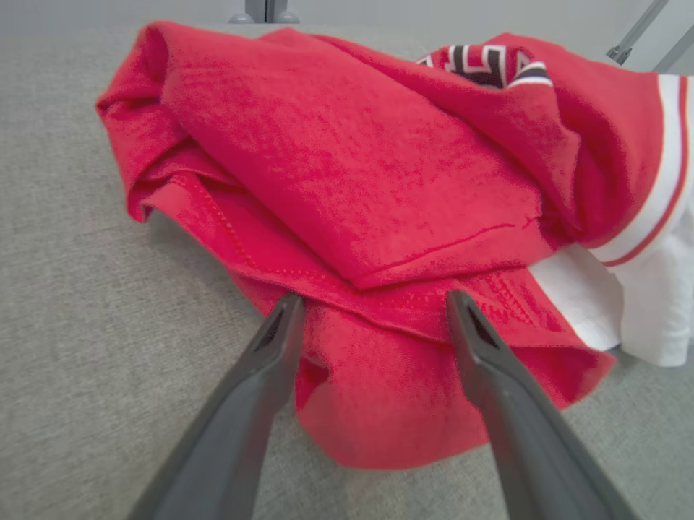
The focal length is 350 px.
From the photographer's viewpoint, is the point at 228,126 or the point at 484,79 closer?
the point at 228,126

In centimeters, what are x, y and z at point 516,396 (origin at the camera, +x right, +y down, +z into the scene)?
(3.4, 2.7, 6.6)

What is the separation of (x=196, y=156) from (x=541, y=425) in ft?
0.418

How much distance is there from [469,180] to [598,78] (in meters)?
0.073

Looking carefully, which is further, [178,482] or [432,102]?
[432,102]

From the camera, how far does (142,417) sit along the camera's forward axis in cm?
11.6

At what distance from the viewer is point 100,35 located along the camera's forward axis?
228 mm

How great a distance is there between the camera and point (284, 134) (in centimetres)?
11.4

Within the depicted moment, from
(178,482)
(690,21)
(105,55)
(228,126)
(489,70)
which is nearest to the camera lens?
(178,482)

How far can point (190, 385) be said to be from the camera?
0.124 metres

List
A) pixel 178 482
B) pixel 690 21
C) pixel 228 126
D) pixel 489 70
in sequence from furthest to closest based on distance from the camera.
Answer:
pixel 690 21
pixel 489 70
pixel 228 126
pixel 178 482

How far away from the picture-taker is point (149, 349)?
0.419 feet

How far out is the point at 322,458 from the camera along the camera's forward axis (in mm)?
121

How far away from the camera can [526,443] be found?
0.190 feet

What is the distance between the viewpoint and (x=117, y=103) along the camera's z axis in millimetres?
127

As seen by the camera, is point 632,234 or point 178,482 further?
point 632,234

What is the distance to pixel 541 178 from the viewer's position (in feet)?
0.446

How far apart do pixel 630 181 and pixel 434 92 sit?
8.1 centimetres

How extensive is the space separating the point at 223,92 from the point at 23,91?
5.78 inches

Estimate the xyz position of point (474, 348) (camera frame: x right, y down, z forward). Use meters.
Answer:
(0.030, 0.021, 0.079)

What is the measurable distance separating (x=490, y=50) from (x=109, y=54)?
0.701 feet

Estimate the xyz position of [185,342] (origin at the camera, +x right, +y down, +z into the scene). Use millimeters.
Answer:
(-58, 30, 131)

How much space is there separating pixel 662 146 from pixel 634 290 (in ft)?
0.212
